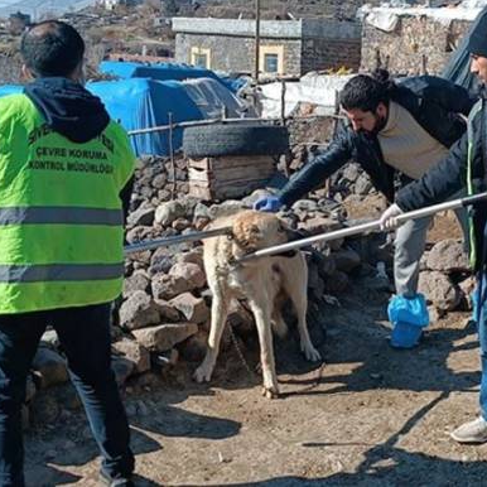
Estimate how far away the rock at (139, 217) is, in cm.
893.4
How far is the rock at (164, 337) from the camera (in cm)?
533.2
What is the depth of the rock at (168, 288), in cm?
587.1
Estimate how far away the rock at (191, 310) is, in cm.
564.6
